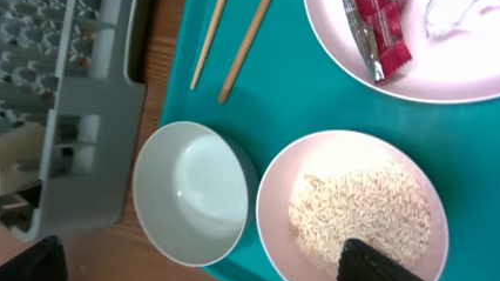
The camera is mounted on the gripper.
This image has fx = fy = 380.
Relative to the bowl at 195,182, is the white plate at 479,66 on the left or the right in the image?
right
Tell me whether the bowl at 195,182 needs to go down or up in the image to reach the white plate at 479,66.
up
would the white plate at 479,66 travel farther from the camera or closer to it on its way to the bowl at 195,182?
farther
